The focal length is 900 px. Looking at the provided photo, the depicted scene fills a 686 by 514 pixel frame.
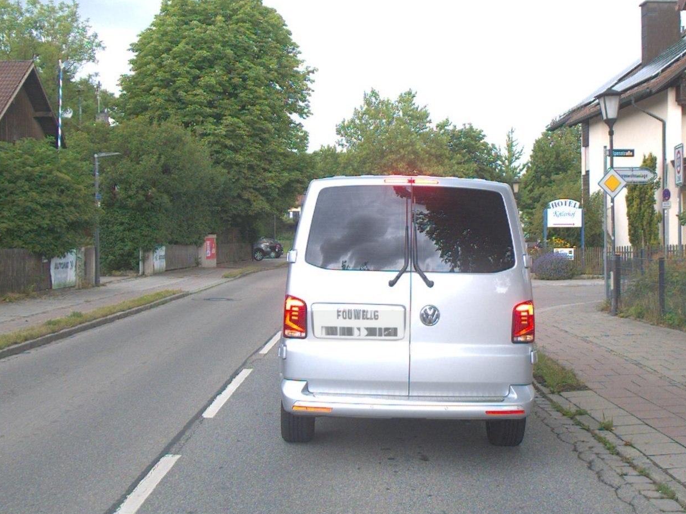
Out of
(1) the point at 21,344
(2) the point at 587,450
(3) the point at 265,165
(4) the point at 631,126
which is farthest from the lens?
(3) the point at 265,165

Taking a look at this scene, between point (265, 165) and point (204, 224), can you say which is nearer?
point (204, 224)

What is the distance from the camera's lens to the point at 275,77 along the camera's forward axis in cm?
4936

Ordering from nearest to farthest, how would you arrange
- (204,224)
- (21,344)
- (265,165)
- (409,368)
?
1. (409,368)
2. (21,344)
3. (204,224)
4. (265,165)

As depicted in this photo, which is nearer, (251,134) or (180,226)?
(180,226)

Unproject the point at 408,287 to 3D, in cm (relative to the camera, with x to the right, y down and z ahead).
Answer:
(44, 20, 608)

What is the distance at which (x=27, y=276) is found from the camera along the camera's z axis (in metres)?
21.3

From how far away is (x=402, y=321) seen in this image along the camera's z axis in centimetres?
605

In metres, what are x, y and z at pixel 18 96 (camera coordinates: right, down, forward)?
(-14.88, -7.03, 41.47)

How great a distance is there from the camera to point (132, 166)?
109 ft

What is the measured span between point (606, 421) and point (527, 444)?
1.86 meters

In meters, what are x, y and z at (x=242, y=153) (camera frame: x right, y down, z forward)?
(-5.11, -5.04, 45.81)

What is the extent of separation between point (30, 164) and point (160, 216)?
12189mm

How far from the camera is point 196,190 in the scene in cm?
3890

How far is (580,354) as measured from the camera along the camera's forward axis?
11496 millimetres

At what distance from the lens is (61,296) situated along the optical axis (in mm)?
22537

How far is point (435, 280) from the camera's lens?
6.04 meters

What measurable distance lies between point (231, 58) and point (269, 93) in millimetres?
2628

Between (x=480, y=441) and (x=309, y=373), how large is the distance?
1.23 meters

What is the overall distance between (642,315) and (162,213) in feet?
75.2

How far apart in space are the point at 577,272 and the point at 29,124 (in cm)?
2638

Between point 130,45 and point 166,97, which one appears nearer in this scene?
point 166,97

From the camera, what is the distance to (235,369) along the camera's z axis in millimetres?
10744
